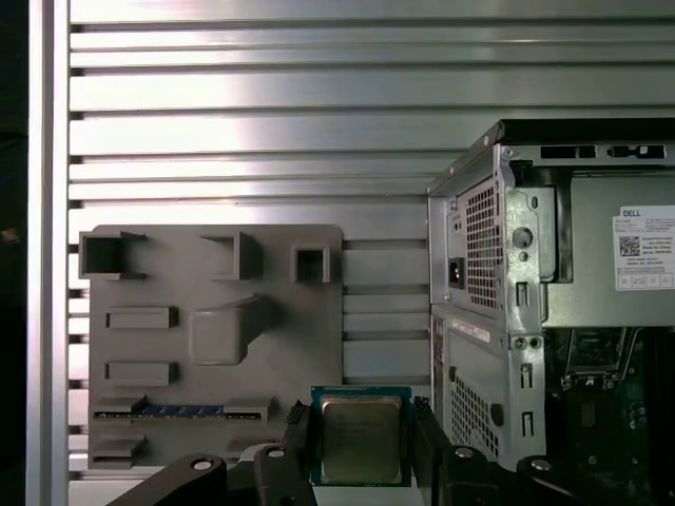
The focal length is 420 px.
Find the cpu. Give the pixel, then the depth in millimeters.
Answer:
(361,438), 148 millimeters

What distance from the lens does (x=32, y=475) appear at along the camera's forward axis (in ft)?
1.18

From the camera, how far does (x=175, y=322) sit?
1.166 feet

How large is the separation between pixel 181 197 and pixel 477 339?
10.76 inches

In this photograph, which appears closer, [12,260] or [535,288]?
[535,288]

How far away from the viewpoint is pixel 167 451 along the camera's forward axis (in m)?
0.35

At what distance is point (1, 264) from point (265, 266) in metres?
1.25

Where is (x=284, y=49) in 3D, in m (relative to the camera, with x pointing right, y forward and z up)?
(-0.048, 0.372, 0.188)

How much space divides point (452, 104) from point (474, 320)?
0.21 meters

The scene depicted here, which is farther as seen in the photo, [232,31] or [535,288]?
[232,31]

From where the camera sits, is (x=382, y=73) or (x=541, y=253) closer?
(x=541, y=253)

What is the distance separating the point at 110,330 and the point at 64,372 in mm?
59

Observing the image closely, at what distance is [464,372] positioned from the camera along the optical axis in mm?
260

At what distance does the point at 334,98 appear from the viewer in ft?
1.21

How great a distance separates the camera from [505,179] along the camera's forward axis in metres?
0.20

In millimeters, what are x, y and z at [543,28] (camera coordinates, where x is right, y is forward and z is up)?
(186, 372, 207)

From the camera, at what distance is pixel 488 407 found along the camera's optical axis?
0.22 m

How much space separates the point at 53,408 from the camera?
36.3 centimetres
